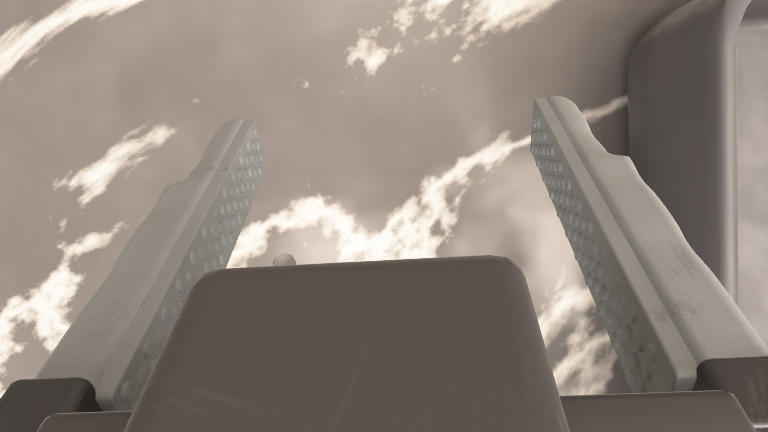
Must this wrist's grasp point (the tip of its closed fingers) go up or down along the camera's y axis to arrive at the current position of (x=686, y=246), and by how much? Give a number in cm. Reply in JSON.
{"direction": "down", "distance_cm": 3.0}

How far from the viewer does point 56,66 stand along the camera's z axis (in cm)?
29.6

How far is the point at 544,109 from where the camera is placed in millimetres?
152

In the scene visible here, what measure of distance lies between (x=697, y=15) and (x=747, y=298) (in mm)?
149

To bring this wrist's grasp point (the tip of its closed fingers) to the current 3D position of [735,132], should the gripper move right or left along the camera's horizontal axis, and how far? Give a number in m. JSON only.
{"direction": "right", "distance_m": 0.119}

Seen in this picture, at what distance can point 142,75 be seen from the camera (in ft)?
0.96

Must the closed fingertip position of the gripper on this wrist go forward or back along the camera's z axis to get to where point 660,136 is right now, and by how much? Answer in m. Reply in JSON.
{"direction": "forward", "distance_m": 0.073}

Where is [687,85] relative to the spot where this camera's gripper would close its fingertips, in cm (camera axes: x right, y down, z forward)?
(11.4, -2.5, 4.6)

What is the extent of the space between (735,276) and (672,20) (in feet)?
0.37

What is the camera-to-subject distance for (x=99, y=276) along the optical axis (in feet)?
1.00

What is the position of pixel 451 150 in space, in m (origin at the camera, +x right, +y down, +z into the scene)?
(0.035, -0.034, 0.287)

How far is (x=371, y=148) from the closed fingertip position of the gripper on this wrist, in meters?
0.12

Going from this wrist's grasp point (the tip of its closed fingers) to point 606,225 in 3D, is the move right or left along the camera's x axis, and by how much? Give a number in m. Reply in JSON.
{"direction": "right", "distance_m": 0.039}

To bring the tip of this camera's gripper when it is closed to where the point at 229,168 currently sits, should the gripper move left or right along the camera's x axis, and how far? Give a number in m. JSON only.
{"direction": "left", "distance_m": 0.042}

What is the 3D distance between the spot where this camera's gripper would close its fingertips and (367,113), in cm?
12.5

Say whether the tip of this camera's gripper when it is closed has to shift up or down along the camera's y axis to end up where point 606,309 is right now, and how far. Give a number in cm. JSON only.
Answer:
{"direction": "down", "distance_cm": 4.2}

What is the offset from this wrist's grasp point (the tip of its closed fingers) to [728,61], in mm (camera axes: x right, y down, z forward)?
(115, -28, 23)

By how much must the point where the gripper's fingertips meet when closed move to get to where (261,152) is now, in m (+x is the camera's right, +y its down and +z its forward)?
(-0.040, 0.006, 0.001)

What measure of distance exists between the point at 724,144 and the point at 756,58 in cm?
10.7

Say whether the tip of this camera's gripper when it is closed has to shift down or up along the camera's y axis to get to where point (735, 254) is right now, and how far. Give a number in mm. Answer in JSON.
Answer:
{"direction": "down", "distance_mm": 38}
